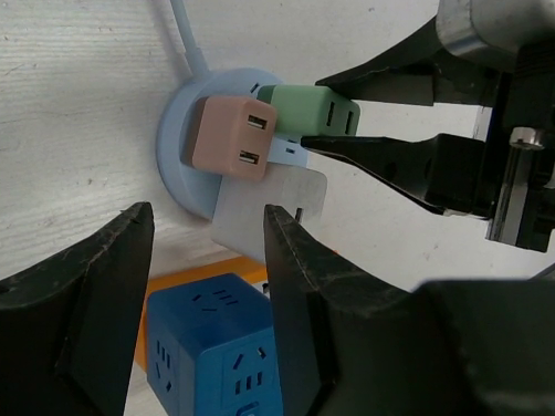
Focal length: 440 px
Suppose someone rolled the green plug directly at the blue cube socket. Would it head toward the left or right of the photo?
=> left
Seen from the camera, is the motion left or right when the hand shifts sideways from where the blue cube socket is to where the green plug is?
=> right
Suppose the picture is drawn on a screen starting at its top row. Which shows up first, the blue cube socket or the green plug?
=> the green plug
